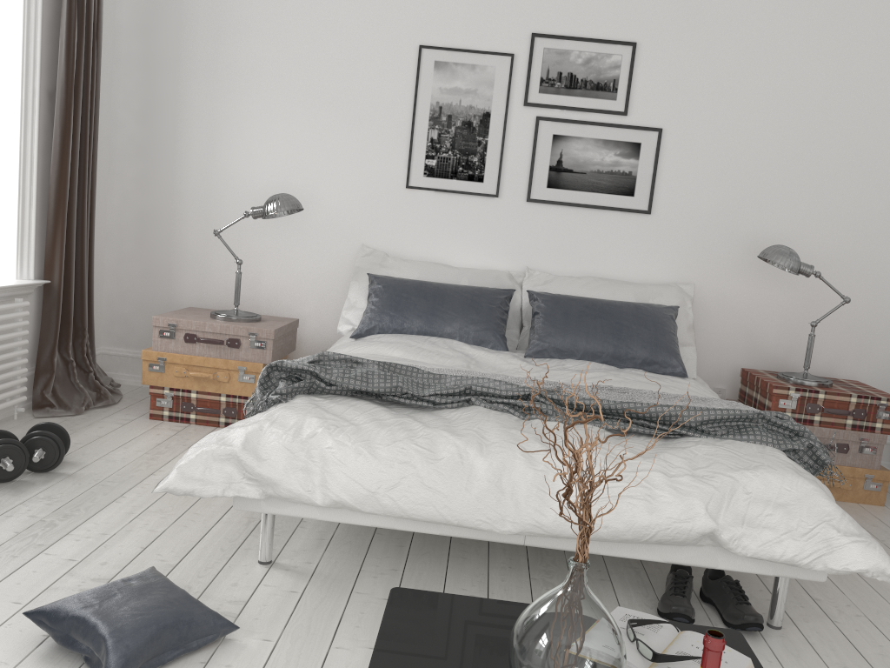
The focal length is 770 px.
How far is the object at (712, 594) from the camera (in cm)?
251.2
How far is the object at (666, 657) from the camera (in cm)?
159.4
